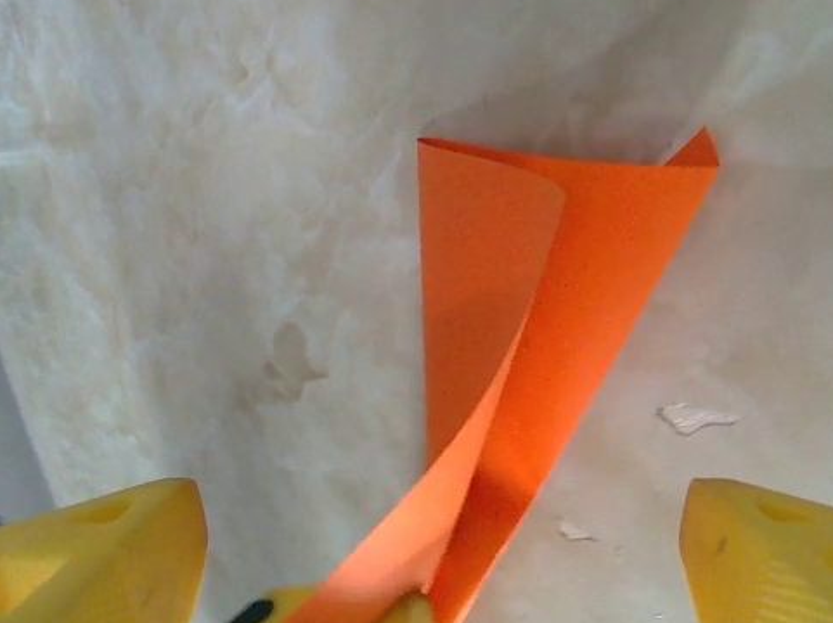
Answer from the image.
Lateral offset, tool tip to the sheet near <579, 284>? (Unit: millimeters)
31 millimeters to the right
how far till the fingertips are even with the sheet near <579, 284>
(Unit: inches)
2.6 inches
